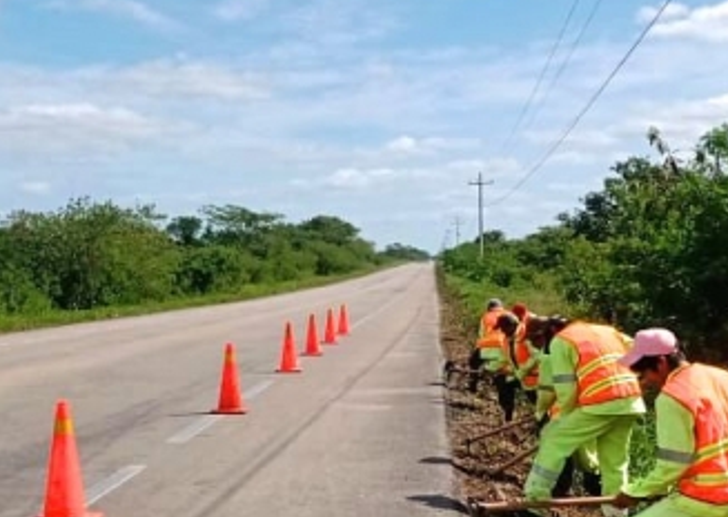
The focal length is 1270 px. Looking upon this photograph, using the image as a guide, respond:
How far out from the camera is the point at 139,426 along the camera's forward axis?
12.6m

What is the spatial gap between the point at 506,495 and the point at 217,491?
226 cm

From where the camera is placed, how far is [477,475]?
410 inches

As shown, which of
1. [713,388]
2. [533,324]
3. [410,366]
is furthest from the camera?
[410,366]

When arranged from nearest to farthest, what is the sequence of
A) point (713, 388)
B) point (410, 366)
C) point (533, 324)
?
point (713, 388), point (533, 324), point (410, 366)

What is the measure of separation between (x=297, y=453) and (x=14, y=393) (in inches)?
226

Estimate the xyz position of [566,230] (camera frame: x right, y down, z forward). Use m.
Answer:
(9.48, -1.25, 60.31)

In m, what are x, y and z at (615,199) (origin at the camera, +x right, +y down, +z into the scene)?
(7.45, -1.71, 38.26)

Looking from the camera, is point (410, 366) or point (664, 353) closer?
point (664, 353)

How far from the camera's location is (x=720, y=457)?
5.82 m

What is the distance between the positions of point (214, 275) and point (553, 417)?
6413cm

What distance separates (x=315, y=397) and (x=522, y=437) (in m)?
3.80

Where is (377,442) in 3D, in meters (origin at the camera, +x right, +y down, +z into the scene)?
(0.12, 1.72, 11.83)

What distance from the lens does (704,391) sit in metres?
5.97

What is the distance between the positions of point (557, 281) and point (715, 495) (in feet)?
108

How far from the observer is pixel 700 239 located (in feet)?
57.7

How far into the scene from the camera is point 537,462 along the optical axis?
28.0 feet

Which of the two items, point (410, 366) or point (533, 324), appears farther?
point (410, 366)

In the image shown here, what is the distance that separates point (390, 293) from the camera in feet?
216

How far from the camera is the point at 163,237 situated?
5960 cm

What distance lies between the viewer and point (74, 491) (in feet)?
25.7

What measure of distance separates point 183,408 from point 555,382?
21.5 ft
